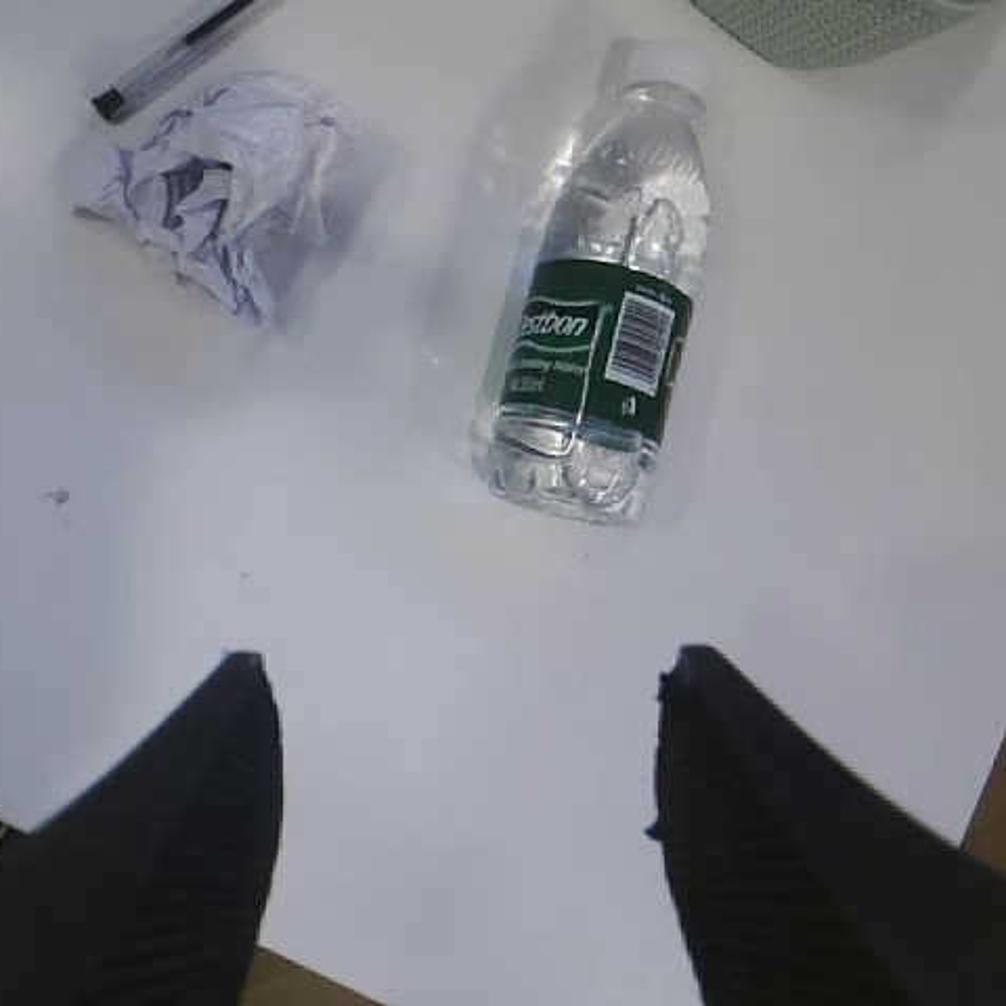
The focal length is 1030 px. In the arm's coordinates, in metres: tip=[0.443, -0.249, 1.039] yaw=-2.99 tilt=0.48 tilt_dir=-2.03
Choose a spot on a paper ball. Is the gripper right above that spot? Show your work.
Paper ball: pixel (221, 179)
Spot straight below the gripper: (245, 513)
Offset right in the image ≈ -0.009 m
Offset up in the image ≈ 0.108 m
Image right, in the arm's axes = (cos(yaw), sin(yaw)) = (cos(-2.99), sin(-2.99)) = (-0.989, -0.151)
Image up, in the arm's axes = (-sin(yaw), cos(yaw)) = (0.151, -0.989)
Move = offset right × image right + offset up × image up = -0.009 × (-0.989, -0.151) + 0.108 × (0.151, -0.989) = (0.025, -0.105) m
Goal = tip + move = (0.443, -0.249) + (0.025, -0.105) = (0.468, -0.354) m
Distance to move = √(0.025² + (-0.105)²) = 0.108 m
Lined up (within 0.02 m)? 0.108 ≥ 0.02, so no
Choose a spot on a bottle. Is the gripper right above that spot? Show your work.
Bottle: pixel (608, 315)
Spot straight below the gripper: (245, 513)
Offset right in the image ≈ 0.115 m
Offset up in the image ≈ 0.067 m
Image right, in the arm's axes = (cos(yaw), sin(yaw)) = (cos(-2.99), sin(-2.99)) = (-0.989, -0.151)
Image up, in the arm's axes = (-sin(yaw), cos(yaw)) = (0.151, -0.989)
Move = offset right × image right + offset up × image up = 0.115 × (-0.989, -0.151) + 0.067 × (0.151, -0.989) = (-0.104, -0.084) m
Goal = tip + move = (0.443, -0.249) + (-0.104, -0.084) = (0.339, -0.333) m
Distance to move = √((-0.104)² + (-0.084)²) = 0.134 m
Lined up (within 0.02 m)? 0.134 ≥ 0.02, so no
